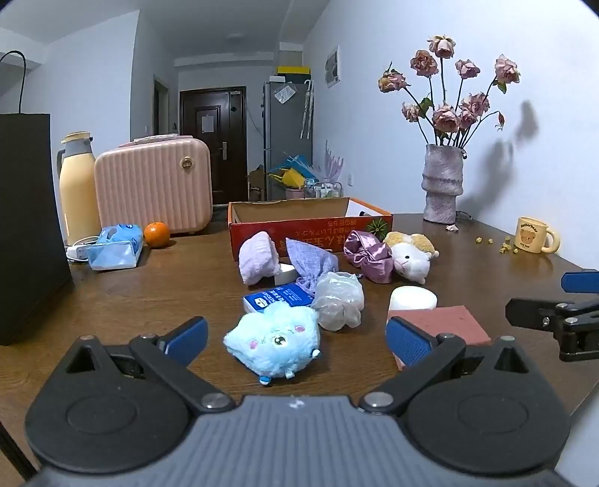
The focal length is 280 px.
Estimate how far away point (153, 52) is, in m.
2.549
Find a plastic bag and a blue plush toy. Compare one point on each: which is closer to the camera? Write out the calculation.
Plastic bag: pixel (337, 303), depth ≈ 28.9 cm
Blue plush toy: pixel (275, 342), depth ≈ 24.2 cm
Depths: 24.2 < 28.9
Closer: blue plush toy
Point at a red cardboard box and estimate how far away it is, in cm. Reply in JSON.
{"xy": [321, 222], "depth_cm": 52.1}
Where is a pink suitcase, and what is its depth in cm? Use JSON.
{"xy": [157, 178], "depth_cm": 59.5}
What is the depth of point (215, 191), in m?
4.841
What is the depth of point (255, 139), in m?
4.661
